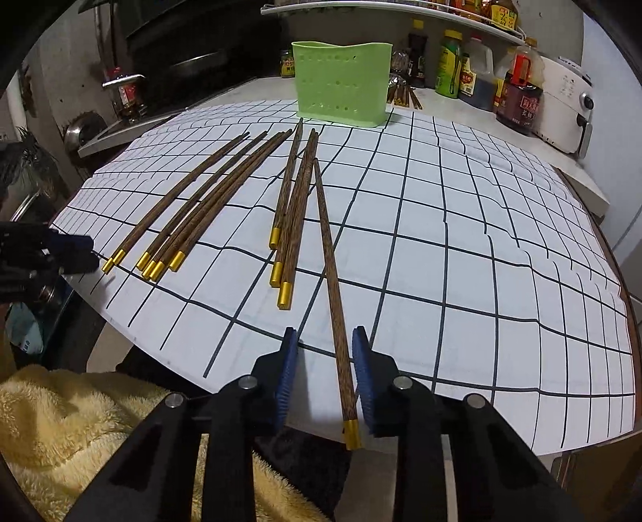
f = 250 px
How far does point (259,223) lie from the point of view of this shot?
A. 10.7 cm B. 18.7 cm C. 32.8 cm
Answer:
B.
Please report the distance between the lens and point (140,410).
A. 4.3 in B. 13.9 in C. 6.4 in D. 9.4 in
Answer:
C.
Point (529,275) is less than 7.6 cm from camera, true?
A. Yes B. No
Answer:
B.
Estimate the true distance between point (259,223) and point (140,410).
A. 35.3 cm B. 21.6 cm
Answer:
B.
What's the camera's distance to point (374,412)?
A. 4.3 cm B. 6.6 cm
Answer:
B.
